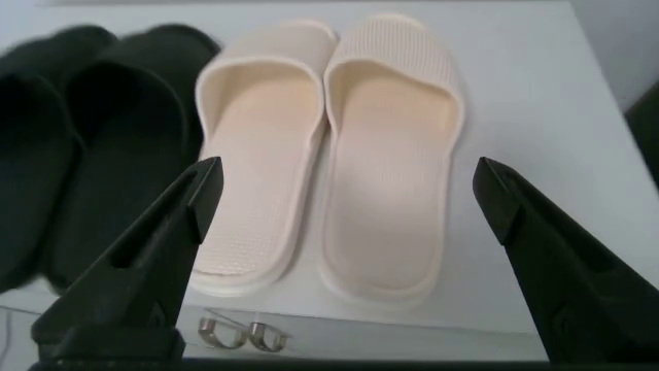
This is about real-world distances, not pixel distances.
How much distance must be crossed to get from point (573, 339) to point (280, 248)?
17.3 centimetres

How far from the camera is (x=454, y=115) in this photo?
0.267 m

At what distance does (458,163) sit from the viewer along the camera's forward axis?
26.6 centimetres

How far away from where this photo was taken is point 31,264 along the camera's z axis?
220 mm

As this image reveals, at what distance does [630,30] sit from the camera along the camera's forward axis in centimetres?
37.4

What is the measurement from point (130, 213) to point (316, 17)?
0.273 metres

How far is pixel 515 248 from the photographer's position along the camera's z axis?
10.1 cm

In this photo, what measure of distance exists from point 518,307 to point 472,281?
1.21 inches

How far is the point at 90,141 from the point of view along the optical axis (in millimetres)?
260

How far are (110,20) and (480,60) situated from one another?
0.410 metres

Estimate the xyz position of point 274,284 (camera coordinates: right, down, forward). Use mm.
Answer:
(-36, 67, 223)

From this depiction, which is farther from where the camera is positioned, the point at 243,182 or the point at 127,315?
the point at 243,182

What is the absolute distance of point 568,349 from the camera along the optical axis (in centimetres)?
7.7

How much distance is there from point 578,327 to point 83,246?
0.855ft

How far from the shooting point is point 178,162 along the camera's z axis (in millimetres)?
248

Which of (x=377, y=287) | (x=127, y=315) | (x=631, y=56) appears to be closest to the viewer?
(x=127, y=315)

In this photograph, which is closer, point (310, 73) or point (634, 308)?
point (634, 308)

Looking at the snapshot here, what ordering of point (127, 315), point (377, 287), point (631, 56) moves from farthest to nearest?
point (631, 56), point (377, 287), point (127, 315)

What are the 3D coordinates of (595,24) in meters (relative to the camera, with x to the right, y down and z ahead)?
(0.294, -0.175, 0.371)

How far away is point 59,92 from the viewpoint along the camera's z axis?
0.803 feet

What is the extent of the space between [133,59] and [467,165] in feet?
0.865

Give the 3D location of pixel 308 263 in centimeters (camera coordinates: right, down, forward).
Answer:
(-1.4, 5.4, 22.6)
